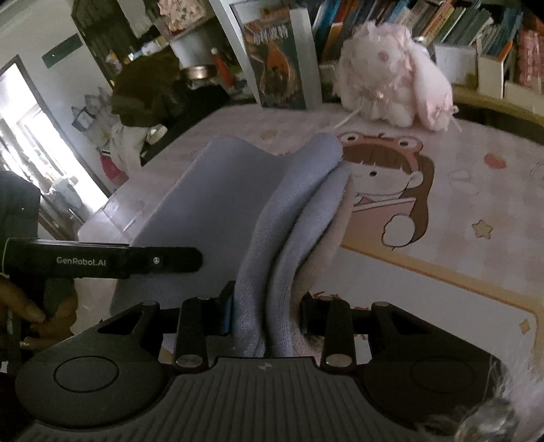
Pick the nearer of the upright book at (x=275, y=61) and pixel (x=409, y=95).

Pixel (x=409, y=95) is in front.

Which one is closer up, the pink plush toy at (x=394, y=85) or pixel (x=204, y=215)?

Pixel (x=204, y=215), I think.

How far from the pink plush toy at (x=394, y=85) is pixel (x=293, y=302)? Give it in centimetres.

Around 36.3 cm.

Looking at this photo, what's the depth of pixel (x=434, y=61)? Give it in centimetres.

The depth is 31.3 cm.

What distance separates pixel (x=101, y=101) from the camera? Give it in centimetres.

Around 202.7 cm.

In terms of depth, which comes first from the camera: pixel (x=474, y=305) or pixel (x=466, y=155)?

Pixel (x=474, y=305) sits closer.

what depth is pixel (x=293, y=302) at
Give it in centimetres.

About 10.2 cm from the camera.

